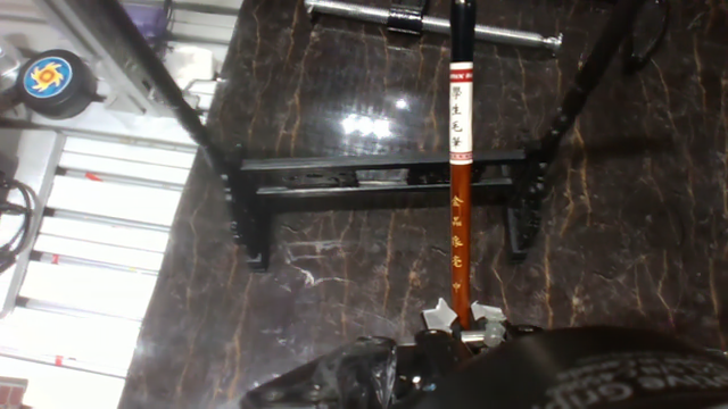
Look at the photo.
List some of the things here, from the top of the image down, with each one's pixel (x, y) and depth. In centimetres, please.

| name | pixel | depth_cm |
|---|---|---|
| black metal frame | [255, 190] | 43.3 |
| black cable | [21, 240] | 49.4 |

